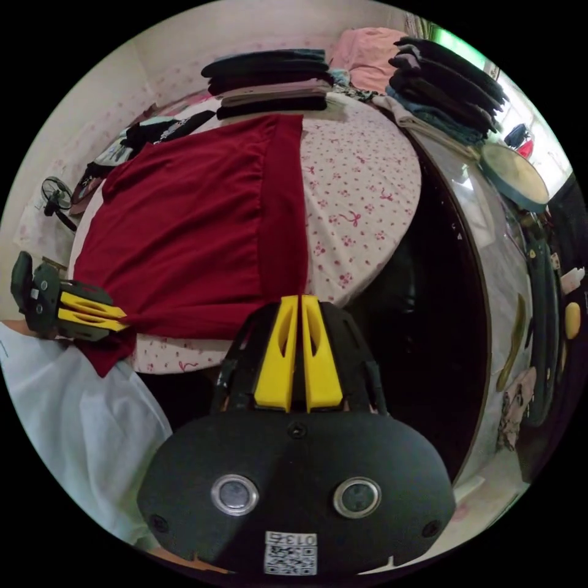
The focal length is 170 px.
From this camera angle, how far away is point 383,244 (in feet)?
0.73

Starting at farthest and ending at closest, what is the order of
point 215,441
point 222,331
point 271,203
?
point 271,203, point 222,331, point 215,441

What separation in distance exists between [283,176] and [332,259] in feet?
0.54

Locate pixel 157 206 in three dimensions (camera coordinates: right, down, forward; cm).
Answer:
(-28.5, -19.1, 25.7)

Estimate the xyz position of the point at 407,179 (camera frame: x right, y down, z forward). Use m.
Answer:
(0.230, -0.244, 0.256)

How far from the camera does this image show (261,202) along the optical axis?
228mm

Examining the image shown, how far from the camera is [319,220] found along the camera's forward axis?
23.3cm

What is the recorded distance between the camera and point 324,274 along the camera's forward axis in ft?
0.71

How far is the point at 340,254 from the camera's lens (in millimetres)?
220

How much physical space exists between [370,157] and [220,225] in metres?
0.34

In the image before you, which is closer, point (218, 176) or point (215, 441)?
point (215, 441)

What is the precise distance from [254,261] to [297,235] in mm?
64

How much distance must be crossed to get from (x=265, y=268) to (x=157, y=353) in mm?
207

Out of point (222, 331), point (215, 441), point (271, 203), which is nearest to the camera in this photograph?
point (215, 441)

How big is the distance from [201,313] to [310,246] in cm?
16.6

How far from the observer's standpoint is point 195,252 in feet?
0.73

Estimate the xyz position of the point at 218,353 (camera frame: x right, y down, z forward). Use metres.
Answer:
(-0.096, 0.070, 0.198)

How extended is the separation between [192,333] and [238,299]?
7.6 cm

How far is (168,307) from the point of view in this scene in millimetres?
204

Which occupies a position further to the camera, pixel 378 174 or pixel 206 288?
pixel 378 174

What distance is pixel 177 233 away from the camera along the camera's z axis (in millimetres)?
234

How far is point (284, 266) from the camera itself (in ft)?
0.67
